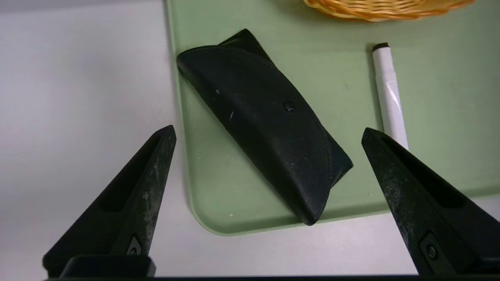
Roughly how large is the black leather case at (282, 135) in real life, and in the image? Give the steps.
Actual size ≈ 15.3 cm
Edge pixels: (210, 45), (328, 193)
Size in the image = √((328 − 210)² + (193 − 45)²) = 189 px
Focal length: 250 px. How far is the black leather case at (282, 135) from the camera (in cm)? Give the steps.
Depth = focal length × actual size ÷ size in the image = 250 × 15.3 ÷ 189 = 20.2 cm
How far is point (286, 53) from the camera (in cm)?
24.1
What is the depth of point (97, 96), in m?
0.229
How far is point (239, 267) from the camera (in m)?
0.234
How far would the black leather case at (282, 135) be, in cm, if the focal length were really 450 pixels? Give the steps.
Depth = focal length × actual size ÷ size in the image = 450 × 15.3 ÷ 189 = 36.4 cm
